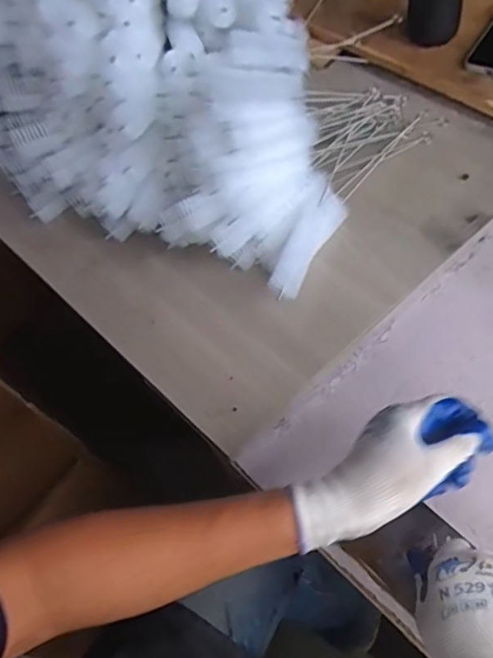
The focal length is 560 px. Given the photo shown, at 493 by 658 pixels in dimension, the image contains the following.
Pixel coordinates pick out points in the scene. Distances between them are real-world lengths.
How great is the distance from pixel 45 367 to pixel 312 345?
41.25 inches

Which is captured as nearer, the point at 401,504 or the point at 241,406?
the point at 401,504

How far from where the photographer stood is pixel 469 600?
1.098ft

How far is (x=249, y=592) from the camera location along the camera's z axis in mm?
529

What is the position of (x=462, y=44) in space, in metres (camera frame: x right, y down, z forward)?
(0.311, -0.396, 0.832)

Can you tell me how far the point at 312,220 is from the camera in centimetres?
64.7

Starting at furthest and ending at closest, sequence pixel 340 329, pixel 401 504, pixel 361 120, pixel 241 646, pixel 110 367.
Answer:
pixel 110 367 > pixel 361 120 > pixel 340 329 > pixel 241 646 > pixel 401 504

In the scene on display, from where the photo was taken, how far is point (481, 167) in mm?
708

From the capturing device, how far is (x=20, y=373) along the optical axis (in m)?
1.474

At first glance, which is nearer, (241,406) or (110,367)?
(241,406)

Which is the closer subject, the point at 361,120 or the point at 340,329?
the point at 340,329

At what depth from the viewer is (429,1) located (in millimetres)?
822

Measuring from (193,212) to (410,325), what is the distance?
26.7cm

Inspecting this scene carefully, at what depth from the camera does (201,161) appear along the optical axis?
2.082ft

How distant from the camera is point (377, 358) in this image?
59.2 centimetres

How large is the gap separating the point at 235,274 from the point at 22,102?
0.339 metres

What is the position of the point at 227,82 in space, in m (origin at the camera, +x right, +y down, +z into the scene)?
(-0.014, -0.238, 0.607)

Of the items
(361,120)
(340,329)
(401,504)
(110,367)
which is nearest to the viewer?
(401,504)

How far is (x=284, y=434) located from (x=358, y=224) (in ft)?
0.908

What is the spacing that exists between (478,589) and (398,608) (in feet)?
0.397

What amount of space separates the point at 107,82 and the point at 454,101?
463mm

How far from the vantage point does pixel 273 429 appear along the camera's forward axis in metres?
0.559

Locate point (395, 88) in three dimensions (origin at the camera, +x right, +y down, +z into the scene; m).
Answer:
(0.217, -0.337, 0.842)
